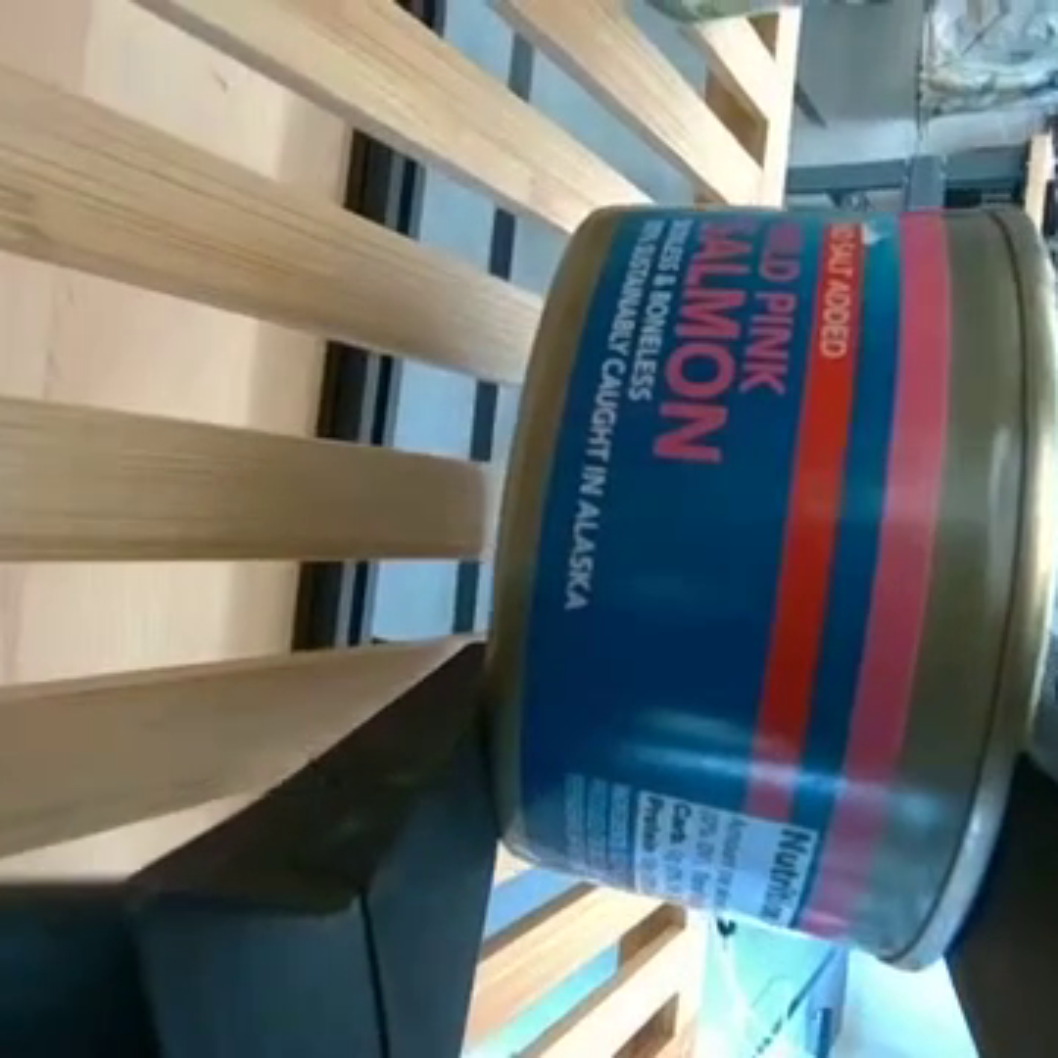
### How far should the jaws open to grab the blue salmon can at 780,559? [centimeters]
Best guess: 4.7 cm.

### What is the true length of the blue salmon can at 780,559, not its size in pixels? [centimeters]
About 6.9 cm.

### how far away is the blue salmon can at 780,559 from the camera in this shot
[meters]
I'd estimate 0.081 m.

